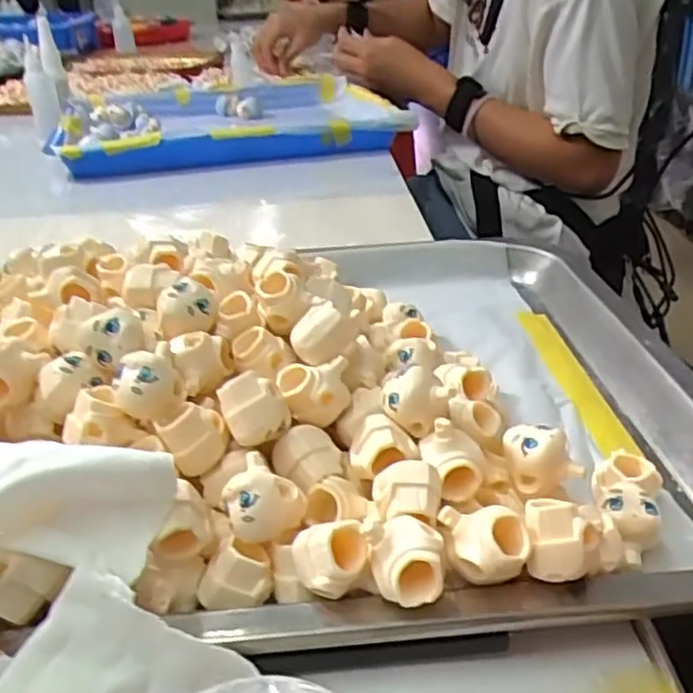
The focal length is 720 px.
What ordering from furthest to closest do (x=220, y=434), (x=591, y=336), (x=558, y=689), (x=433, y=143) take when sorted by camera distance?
1. (x=433, y=143)
2. (x=591, y=336)
3. (x=220, y=434)
4. (x=558, y=689)

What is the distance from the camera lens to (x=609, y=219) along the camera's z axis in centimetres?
95.4

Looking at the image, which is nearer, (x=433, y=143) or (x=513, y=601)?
(x=513, y=601)

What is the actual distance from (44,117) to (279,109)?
25.6 centimetres

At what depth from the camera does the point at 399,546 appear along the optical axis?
184 millimetres

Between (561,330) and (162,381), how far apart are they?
21.5 cm

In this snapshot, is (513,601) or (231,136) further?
(231,136)

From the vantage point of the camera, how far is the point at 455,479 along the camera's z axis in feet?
0.698

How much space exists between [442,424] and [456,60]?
89.9 cm

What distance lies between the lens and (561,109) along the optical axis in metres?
0.790

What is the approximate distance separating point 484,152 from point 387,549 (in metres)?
0.796

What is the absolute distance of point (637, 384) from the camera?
293 mm

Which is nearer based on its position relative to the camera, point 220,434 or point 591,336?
point 220,434

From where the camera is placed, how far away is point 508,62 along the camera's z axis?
2.846 ft

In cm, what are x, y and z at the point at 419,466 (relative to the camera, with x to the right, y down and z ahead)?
(2.1, 3.5, 20.6)

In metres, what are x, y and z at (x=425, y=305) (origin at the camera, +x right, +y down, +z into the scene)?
(0.042, -0.022, 0.382)

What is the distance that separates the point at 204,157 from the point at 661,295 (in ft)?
2.170

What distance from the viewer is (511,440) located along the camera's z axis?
220 millimetres

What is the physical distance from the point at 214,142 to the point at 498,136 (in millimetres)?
371

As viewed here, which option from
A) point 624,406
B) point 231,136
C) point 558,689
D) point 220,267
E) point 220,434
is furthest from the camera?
point 231,136

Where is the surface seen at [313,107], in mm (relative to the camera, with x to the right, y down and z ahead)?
(-38, -280, 838)

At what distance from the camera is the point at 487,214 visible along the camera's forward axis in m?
0.916

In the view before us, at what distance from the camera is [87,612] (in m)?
0.177
